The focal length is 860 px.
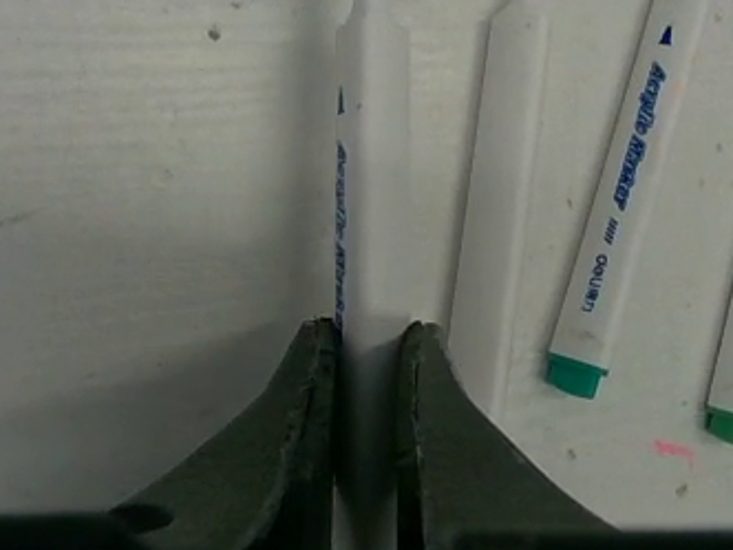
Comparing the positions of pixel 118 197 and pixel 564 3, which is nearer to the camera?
pixel 118 197

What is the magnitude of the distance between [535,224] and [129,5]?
90 mm

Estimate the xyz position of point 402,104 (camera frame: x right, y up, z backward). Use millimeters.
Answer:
(6, 29, -146)

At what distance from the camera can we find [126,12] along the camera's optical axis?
14.7 centimetres

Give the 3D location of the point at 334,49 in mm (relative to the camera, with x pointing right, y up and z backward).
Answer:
(-6, 42, -160)

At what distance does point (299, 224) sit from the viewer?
0.161 m

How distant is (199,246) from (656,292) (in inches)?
4.04

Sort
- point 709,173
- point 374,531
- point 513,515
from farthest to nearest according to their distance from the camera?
1. point 709,173
2. point 374,531
3. point 513,515

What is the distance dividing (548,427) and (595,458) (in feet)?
0.048

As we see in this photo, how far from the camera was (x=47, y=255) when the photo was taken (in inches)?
5.76

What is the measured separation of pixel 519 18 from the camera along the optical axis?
6.49 inches

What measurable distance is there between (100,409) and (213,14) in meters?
0.071

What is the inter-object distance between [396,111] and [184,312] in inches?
2.02

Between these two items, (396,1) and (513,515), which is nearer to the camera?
(513,515)

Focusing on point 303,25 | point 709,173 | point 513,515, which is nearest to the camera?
point 513,515

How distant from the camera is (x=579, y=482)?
0.619 feet

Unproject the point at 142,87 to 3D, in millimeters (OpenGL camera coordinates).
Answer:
(-38, 32, -149)

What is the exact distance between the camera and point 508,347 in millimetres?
169

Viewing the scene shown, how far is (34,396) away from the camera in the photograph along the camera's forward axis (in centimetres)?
14.8

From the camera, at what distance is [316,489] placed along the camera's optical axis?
0.098 m

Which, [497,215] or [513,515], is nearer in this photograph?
[513,515]

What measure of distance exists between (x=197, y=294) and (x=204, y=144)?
0.087 feet

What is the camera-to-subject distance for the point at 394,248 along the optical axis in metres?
0.140
